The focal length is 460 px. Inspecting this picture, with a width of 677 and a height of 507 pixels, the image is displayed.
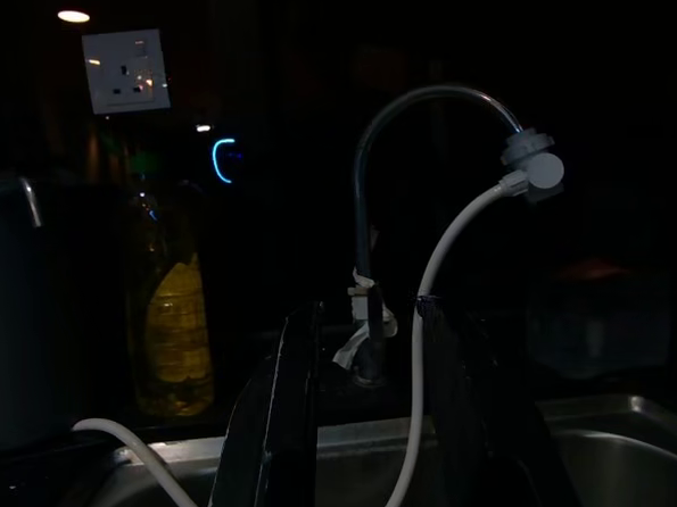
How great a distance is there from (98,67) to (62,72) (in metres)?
0.037

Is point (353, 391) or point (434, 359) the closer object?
point (434, 359)

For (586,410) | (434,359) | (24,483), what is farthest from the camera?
(586,410)

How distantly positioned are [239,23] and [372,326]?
335mm

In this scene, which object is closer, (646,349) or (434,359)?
(434,359)

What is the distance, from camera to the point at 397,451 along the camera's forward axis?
424 mm

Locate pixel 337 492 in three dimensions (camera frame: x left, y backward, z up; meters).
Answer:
(0.001, -0.420, -0.218)

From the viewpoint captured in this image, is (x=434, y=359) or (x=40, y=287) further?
(x=40, y=287)

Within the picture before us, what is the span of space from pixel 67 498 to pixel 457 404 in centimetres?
39.2

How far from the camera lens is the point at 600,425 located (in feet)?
1.398

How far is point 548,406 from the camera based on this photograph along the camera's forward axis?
0.448 metres

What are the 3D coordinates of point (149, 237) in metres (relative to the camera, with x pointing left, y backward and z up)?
(0.177, -0.427, 0.016)

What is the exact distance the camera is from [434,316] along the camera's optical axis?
10.2 centimetres

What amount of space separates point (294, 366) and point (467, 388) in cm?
3.0

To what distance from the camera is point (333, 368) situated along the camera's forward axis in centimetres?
50.9

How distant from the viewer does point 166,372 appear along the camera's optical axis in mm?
454

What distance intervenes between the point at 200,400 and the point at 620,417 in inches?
15.91

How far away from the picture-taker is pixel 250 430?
0.230ft

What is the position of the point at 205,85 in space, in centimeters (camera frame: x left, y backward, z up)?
(13.8, -47.2, 17.5)

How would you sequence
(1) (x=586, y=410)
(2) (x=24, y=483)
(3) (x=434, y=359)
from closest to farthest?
(3) (x=434, y=359) → (2) (x=24, y=483) → (1) (x=586, y=410)

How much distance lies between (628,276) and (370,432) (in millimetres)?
299

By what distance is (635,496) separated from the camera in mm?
389

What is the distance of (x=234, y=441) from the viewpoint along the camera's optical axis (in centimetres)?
7.0
